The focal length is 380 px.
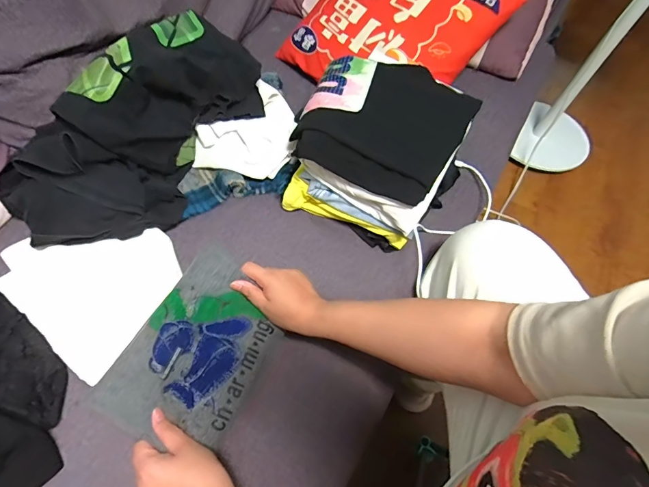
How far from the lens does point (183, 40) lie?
631 millimetres

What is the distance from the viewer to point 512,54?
77.3 centimetres

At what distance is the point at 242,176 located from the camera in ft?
2.225

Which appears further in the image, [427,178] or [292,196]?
[292,196]

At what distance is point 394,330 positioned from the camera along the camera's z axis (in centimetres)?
44.5

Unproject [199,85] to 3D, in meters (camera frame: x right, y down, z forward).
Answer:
(-0.210, -0.264, 0.634)

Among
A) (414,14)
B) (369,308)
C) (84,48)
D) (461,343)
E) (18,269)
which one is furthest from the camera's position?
(414,14)

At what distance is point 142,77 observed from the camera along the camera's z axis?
568mm

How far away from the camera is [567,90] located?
52.94 inches

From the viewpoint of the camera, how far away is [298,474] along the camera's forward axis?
1.596ft

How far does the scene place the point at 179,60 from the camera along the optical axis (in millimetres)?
606

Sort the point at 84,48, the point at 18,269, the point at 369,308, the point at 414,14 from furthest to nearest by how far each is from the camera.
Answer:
the point at 414,14 > the point at 84,48 > the point at 18,269 > the point at 369,308

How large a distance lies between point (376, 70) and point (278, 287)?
0.388 metres

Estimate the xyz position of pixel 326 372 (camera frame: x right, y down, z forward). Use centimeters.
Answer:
(0.2, 18.6, 55.5)

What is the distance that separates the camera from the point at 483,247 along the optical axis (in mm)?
513

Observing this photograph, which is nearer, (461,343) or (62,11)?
(461,343)

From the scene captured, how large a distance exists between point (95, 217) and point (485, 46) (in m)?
0.776

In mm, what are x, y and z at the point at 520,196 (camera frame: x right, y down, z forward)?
(614, -148, 1238)

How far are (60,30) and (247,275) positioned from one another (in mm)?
487

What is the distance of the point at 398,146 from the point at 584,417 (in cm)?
41.3

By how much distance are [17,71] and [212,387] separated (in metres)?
0.553

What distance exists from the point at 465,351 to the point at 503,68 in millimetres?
648
